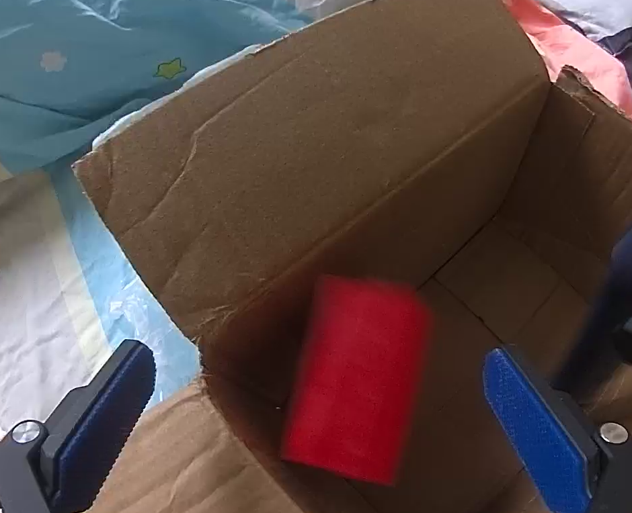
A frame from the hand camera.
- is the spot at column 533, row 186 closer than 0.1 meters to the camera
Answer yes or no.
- No
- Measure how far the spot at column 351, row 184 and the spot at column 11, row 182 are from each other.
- 397 millimeters
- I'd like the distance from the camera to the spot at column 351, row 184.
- 159 millimeters
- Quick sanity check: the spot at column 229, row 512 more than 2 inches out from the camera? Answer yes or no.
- Yes
